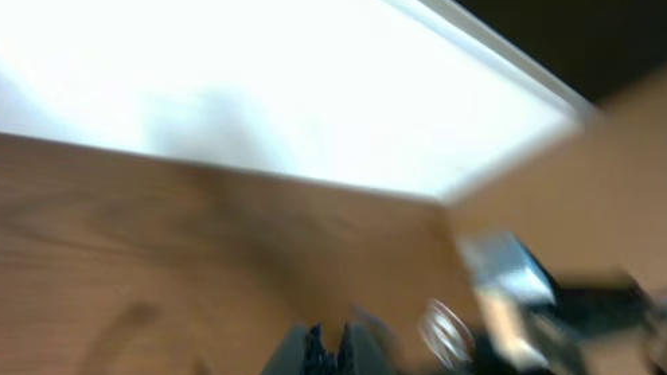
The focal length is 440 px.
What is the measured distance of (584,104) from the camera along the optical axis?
2.834ft

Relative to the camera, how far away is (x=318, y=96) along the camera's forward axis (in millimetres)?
594

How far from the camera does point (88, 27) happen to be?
39.9cm

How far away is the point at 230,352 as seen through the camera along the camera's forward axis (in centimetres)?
54.1

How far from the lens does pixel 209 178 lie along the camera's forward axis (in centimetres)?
65.5

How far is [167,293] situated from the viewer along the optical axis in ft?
1.723

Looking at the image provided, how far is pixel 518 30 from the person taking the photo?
0.647 meters

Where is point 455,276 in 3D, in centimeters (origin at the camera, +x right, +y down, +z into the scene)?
(27.5, 20.1, 98.6)

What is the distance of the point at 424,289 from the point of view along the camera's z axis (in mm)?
881

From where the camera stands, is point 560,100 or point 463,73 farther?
point 560,100

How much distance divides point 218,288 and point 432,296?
0.480m

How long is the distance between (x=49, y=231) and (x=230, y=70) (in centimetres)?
26.7

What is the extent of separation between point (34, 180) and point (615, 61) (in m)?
0.917

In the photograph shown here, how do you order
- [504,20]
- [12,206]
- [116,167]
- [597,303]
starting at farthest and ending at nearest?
[504,20], [116,167], [12,206], [597,303]

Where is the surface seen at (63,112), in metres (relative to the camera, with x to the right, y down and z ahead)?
(-0.302, -0.084, 0.483)

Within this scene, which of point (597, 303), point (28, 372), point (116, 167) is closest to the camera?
point (597, 303)

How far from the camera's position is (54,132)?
51.0 cm

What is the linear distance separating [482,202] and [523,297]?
35.56 inches

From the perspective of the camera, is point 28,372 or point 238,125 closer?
point 28,372

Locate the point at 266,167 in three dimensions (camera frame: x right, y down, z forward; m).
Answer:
(-0.111, -0.033, 0.727)

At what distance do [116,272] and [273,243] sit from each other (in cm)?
23.8

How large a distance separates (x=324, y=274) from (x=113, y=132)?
37.9 cm

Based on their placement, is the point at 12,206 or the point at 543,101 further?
the point at 543,101
